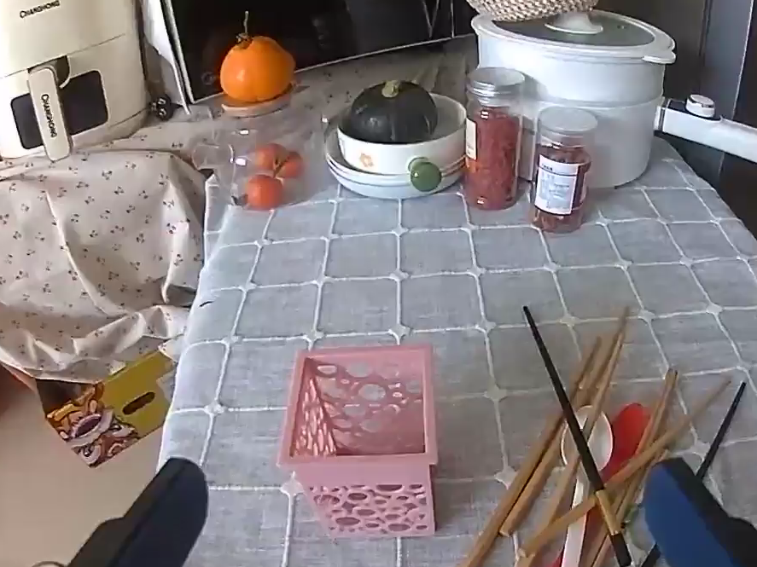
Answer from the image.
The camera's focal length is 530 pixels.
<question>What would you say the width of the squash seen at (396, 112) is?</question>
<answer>9.8 cm</answer>
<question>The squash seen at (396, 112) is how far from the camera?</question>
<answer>53.3 cm</answer>
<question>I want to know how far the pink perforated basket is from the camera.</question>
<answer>33.3 cm</answer>
